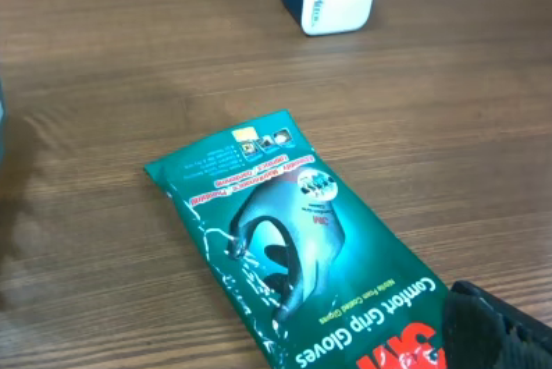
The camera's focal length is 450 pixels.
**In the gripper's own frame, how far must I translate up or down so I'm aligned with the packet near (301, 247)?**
down 0.124 m

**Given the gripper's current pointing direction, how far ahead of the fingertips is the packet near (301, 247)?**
~0.177 m

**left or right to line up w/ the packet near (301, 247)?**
right

